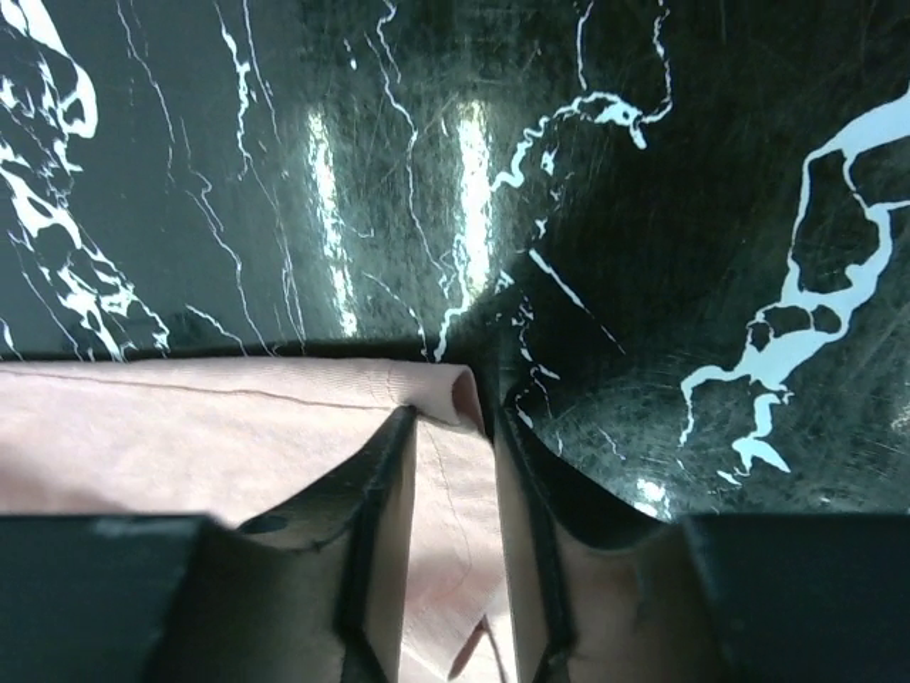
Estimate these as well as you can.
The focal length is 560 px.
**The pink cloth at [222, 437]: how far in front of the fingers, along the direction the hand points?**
It's 2.5 centimetres.

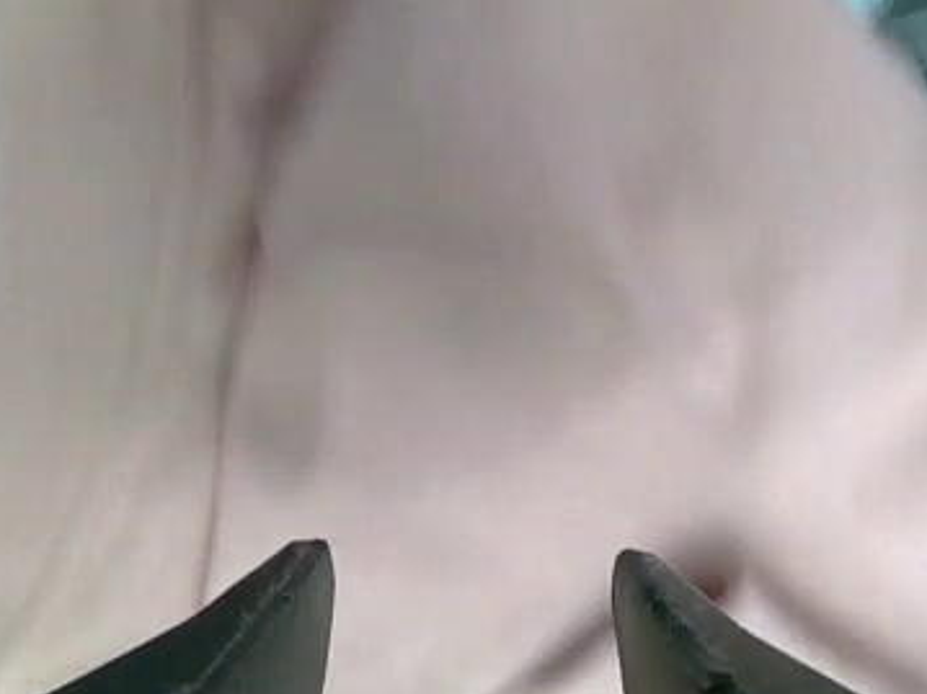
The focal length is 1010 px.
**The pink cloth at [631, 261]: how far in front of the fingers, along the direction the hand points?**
It's 4.9 centimetres.

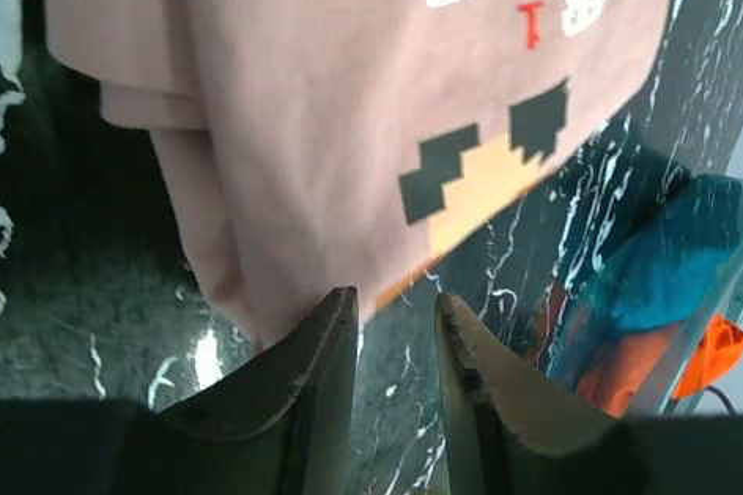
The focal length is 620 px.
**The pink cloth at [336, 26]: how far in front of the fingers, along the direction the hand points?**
It's 2.7 centimetres.

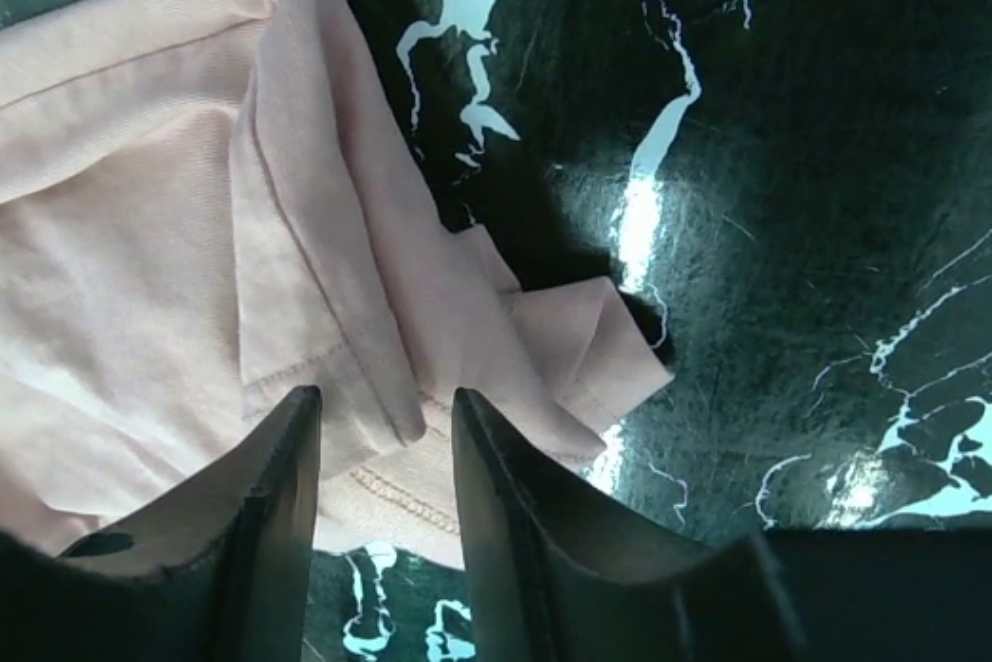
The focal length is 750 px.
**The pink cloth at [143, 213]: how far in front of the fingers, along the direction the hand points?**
It's 5.9 centimetres.

